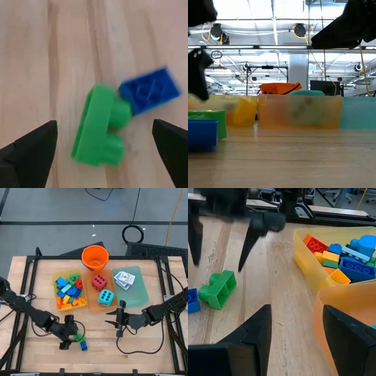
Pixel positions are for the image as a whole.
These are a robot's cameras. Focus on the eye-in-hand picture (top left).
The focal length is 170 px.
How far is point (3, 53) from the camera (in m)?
0.19
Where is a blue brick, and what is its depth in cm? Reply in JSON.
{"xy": [149, 90], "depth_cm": 16.8}
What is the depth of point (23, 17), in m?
0.21
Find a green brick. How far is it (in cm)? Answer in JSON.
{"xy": [101, 127], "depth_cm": 14.5}
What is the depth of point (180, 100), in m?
0.19
